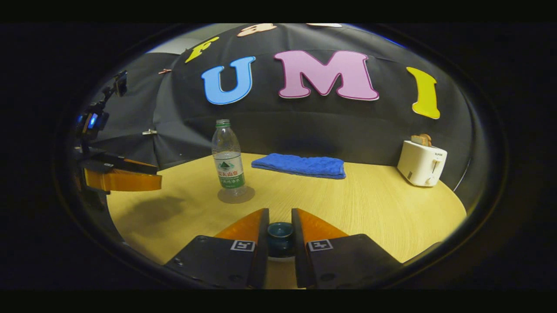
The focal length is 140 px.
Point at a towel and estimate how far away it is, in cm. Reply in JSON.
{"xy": [323, 166], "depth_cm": 48.8}
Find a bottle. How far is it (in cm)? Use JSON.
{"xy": [227, 155], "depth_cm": 28.6}
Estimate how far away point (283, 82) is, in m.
0.478
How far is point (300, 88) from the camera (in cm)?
46.6
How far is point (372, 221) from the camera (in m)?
0.214
